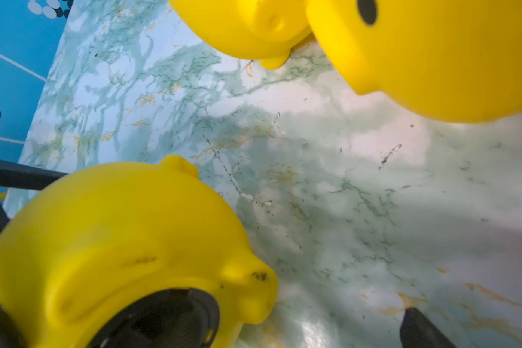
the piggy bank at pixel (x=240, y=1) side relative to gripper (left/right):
left
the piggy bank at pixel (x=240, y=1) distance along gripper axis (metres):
0.061
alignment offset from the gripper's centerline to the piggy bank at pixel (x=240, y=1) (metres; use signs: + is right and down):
[-0.023, -0.103]
